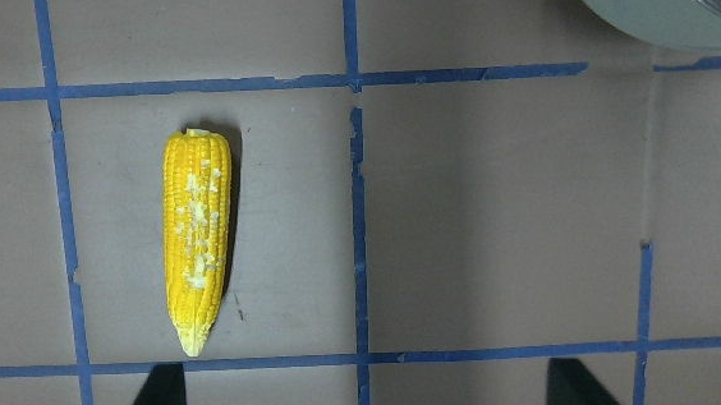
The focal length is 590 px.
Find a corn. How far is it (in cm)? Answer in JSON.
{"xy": [197, 155], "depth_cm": 43.7}
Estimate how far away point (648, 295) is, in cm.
50.3
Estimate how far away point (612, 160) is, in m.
0.48
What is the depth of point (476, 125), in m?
0.48
